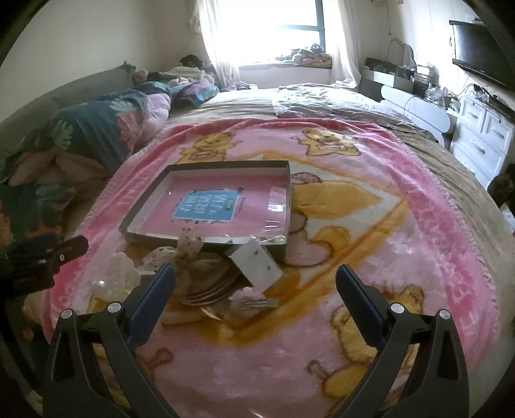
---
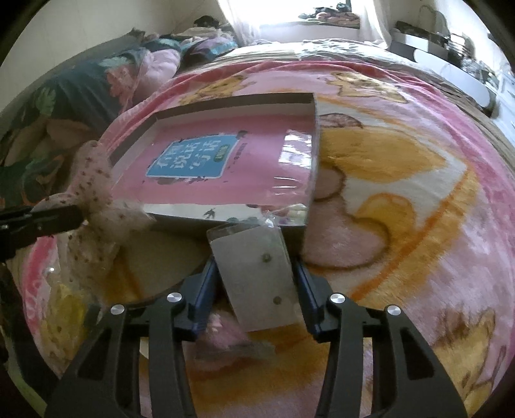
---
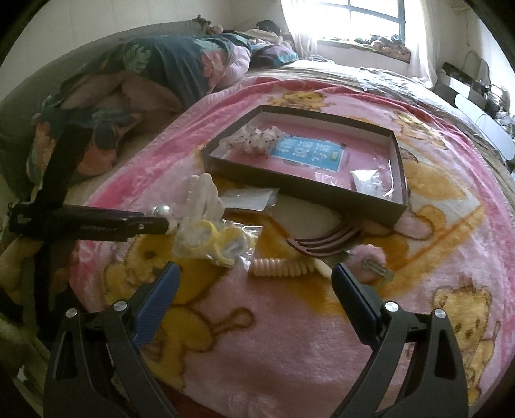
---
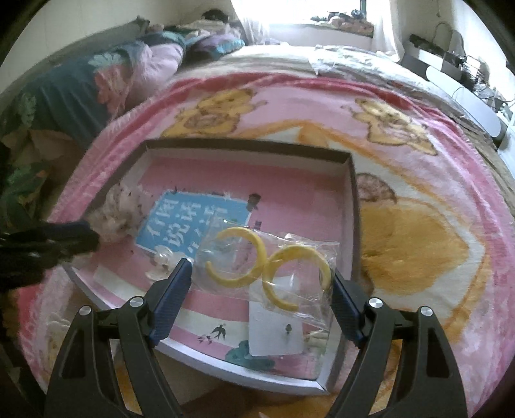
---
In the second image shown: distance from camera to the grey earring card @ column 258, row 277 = 4.4 inches
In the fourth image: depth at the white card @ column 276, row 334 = 4.9 inches
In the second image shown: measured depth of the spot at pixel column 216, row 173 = 8.4 inches
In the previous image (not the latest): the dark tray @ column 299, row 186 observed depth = 9.4 inches
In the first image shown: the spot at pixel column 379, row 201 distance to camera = 13.4 inches
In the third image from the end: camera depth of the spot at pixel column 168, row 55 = 27.5 inches
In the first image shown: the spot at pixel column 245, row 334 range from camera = 7.7 inches
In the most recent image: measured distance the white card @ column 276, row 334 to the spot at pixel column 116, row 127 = 20.8 inches
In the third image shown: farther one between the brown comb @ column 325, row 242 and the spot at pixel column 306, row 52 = the spot at pixel column 306, row 52
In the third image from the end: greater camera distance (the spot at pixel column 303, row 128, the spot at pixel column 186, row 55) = the spot at pixel column 186, row 55
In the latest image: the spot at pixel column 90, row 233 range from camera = 4.8 inches
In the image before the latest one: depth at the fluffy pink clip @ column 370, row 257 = 6.1 inches
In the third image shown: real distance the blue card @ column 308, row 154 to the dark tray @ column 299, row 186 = 4.2 inches
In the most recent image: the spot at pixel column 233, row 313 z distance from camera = 5.7 inches
